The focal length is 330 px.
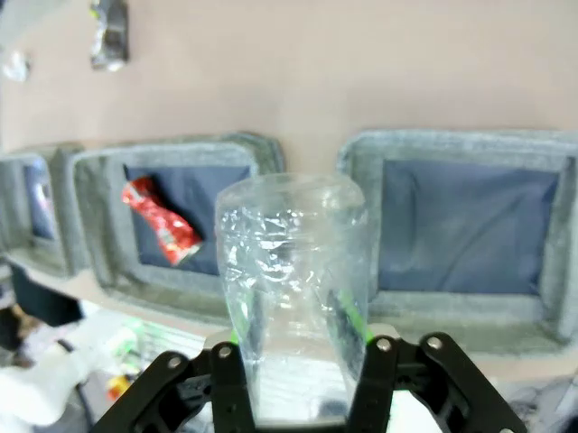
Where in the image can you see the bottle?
[294, 262]

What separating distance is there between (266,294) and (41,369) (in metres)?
0.75

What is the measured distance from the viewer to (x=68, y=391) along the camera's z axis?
558 millimetres

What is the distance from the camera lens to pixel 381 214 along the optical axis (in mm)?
358

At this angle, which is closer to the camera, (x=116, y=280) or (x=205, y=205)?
(x=205, y=205)

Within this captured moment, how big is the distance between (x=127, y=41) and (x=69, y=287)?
0.52 m

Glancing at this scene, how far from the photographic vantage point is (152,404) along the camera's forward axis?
0.272 ft

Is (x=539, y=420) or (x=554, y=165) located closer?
(x=554, y=165)

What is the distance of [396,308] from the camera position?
37.9 cm

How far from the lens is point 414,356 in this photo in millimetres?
100

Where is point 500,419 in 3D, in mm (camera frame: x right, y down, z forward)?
(58, 53, 65)

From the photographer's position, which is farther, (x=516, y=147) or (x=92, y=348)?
(x=92, y=348)

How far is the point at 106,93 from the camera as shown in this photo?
1.424 feet

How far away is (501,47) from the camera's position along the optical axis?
0.873ft

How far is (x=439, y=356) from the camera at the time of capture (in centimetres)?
9.3

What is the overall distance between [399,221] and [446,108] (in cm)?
13.7

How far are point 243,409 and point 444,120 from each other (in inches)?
13.34

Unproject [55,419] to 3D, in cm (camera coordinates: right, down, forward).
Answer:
(-48.1, 40.5, 47.7)
